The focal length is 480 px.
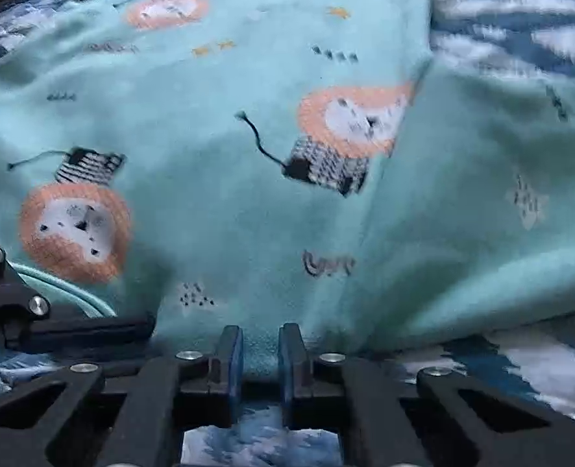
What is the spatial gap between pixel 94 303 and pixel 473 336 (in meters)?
0.143

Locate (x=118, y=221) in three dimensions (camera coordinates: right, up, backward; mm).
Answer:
(-74, 5, -202)

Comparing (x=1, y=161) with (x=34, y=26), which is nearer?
(x=1, y=161)

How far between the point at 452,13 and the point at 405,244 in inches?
7.14

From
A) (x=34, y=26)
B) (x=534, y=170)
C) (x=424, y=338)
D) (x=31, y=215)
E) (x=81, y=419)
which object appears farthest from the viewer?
(x=34, y=26)

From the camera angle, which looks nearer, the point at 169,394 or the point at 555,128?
the point at 169,394

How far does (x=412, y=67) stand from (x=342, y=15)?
74mm

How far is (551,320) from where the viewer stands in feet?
0.487

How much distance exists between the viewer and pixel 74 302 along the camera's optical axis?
7.14 inches

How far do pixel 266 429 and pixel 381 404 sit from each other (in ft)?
0.261

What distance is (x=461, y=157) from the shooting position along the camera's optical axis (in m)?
0.184

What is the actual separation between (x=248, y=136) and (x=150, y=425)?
16.6 centimetres

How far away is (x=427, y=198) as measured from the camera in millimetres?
178

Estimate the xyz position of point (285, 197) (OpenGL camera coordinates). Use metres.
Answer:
(-0.001, 0.014, -0.192)

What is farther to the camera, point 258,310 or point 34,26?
point 34,26

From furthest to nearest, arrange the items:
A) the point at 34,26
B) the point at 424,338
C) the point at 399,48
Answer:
1. the point at 34,26
2. the point at 399,48
3. the point at 424,338

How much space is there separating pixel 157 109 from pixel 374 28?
13.4 centimetres

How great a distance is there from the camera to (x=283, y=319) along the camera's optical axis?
0.540 feet

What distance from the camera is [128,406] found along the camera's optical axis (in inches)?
2.84

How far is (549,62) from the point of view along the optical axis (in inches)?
8.89

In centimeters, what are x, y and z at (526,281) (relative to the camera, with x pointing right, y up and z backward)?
(8.4, -1.7, -15.6)

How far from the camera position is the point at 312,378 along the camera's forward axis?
9.5 centimetres

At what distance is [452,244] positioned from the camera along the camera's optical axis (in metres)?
0.169
